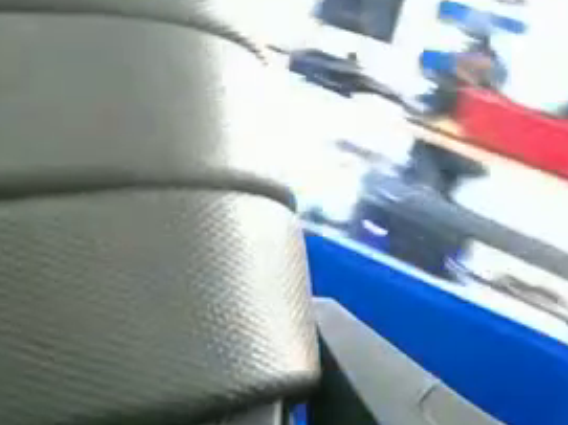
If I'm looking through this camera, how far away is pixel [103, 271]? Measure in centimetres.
The camera is 6.8 cm from pixel [103, 271].

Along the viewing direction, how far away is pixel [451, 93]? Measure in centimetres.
It's 327.9 cm away.

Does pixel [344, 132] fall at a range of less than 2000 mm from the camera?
no

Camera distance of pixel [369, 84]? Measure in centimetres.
Its depth is about 337.7 cm.

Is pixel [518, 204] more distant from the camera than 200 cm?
yes

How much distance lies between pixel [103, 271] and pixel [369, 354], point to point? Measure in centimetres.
Estimated: 3.5 cm.

